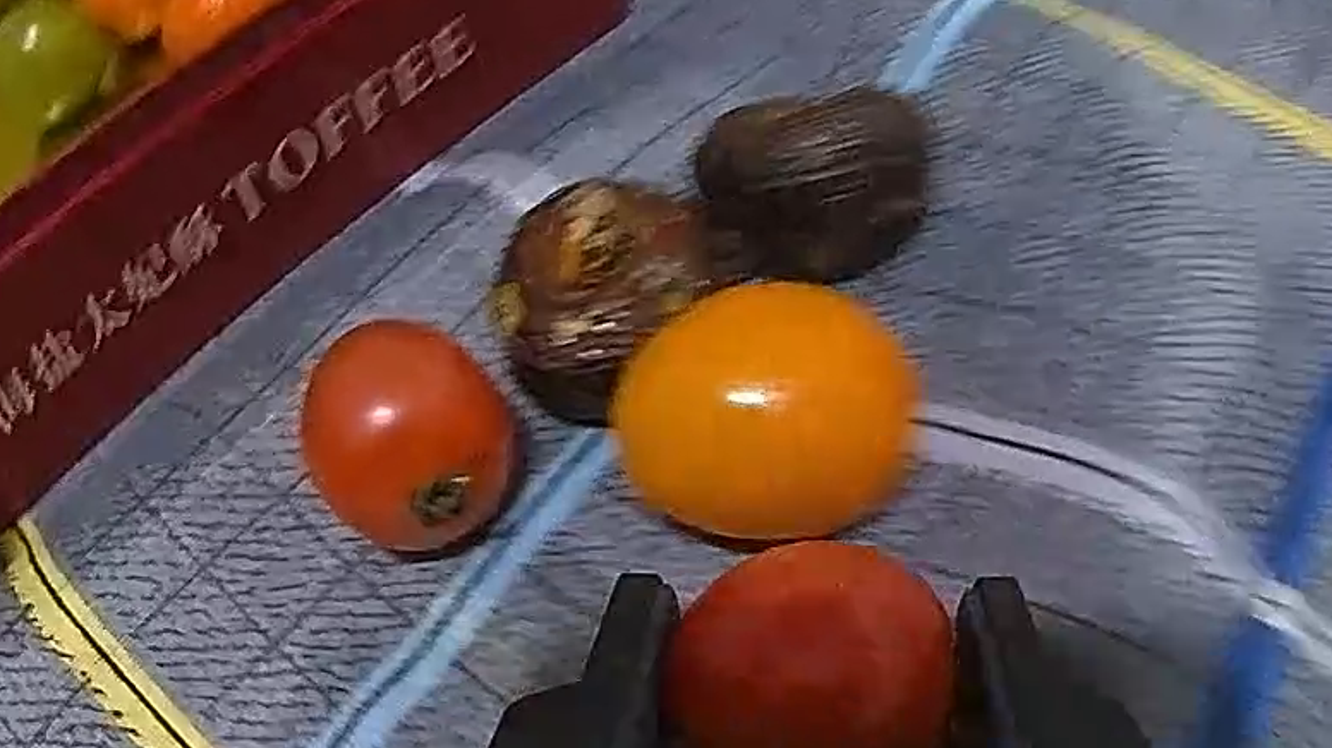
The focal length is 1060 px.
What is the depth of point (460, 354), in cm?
14.1
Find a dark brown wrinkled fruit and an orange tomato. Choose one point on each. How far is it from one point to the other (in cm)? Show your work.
Dark brown wrinkled fruit: pixel (817, 184), depth: about 16.1 cm
Orange tomato: pixel (759, 422), depth: about 12.9 cm
Difference in the image plane: about 3.5 cm
Depth difference = 16.1 - 12.9 = 3.2 cm
Distance = sqrt(difference in the image plane^2 + depth difference^2) = sqrt(3.5^2 + 3.2^2) = 4.7 cm
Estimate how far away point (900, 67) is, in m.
0.213
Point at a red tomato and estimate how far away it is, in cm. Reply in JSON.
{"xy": [807, 687], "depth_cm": 9.8}
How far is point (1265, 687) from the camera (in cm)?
12.3
